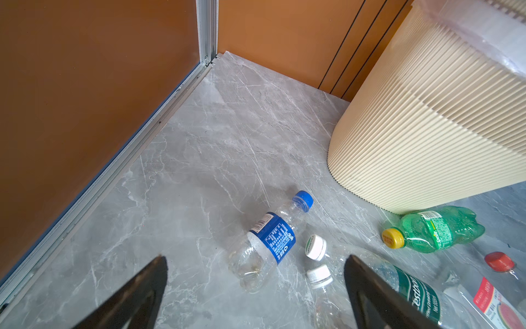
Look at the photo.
Splitting the image with a vertical line between the yellow cap seen at [391, 235] and the blue cap seen at [304, 200], is the blue cap seen at [304, 200] in the right or left part?
left

Is this statement true or false: the green bottle seen at [428, 231] is not to the left of the blue cap seen at [304, 200]?
true

In standard pixel coordinates, does the blue-capped bottle seen at [260, 250] have a larger x-coordinate than the yellow cap seen at [391, 235]?
no

Hauling the blue-capped bottle seen at [260, 250] over to the green bottle seen at [428, 231], which side of the blue-capped bottle seen at [260, 250] is the trailing side, right or left?
left

